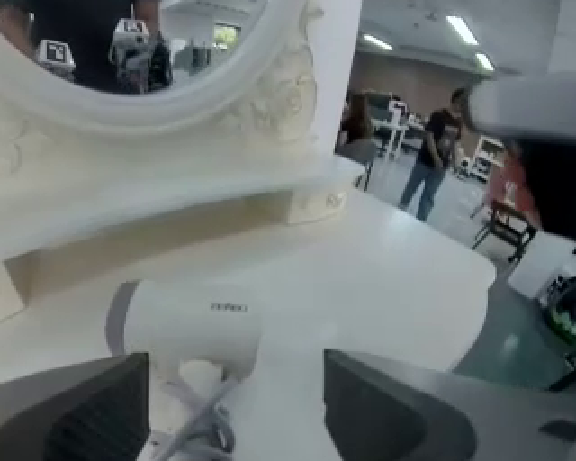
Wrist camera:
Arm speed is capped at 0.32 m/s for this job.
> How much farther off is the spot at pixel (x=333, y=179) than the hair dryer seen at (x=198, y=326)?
10.6 inches
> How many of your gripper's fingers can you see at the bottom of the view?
Two fingers.
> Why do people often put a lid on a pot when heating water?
The lid traps heat, so the water comes to the boil faster.
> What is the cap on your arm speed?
0.32 m/s.
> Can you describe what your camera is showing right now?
A white hair dryer lies on a cream-coloured dressing table with an ornate mirror, with dark gripper fingers in front and people in a large room behind.
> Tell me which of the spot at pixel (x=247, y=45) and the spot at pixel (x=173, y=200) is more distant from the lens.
the spot at pixel (x=247, y=45)
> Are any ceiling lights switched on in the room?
Yes, they are.
